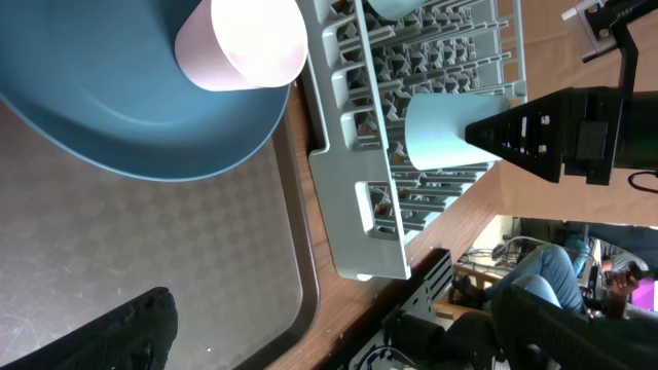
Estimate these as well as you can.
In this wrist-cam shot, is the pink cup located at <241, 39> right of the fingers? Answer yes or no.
No
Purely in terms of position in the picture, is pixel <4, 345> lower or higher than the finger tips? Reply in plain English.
In the picture, pixel <4, 345> appears lower than the finger tips.
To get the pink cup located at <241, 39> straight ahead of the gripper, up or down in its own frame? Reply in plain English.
For pointing at the pink cup located at <241, 39>, the required vertical shift in the gripper frame is up.
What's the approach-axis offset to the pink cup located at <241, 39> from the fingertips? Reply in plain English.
Along the gripper's pointing direction, the pink cup located at <241, 39> lies ahead of the fingertips by 16.1 centimeters.
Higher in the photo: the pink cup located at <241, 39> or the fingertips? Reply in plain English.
In the photo, the pink cup located at <241, 39> appears higher than the fingertips.
